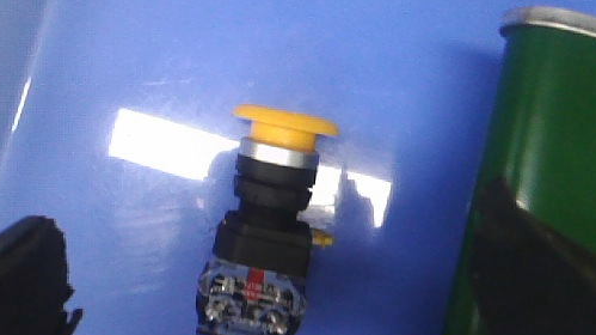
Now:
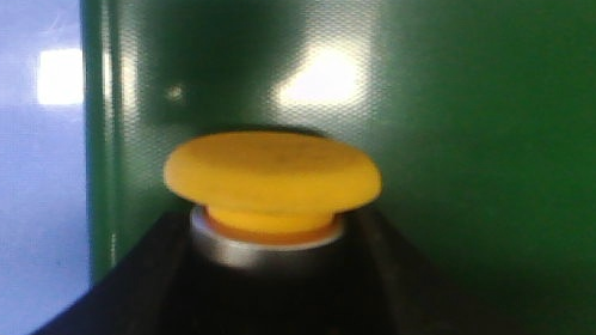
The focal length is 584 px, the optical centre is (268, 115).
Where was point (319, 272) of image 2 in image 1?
out of view
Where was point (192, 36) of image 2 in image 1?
[591, 117]
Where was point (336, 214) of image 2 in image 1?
out of view
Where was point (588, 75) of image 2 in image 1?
out of view
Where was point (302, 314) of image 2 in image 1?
out of view
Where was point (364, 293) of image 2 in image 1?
out of view
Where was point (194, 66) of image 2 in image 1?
[586, 140]
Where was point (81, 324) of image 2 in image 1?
on the gripper
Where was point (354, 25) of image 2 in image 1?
out of view
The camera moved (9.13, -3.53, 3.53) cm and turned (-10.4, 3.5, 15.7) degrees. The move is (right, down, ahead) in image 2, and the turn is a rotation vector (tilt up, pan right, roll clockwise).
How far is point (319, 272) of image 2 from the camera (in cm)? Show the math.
Same point in image 1: out of view, so can't triangulate
Depth by eye ≈ 11.1 cm
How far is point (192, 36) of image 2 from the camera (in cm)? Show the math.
Same point in image 1: (591, 117)
Lens distortion: small
Without the rotation = (591, 117) rotated by (10.4, -3.5, -15.7) degrees = (529, -71)
Disparity in x = 529 - 192 = 337 px
Pixels from centre = 529 - 268 = 261 px
Depth = (focal length * move right - pixels from centre * move ahead) / disparity = (584 * 9.13 - 261 * 3.53) / 337 = (5331.92 - 921.33) / 337 = 4410.59 / 337 = 13.1 cm
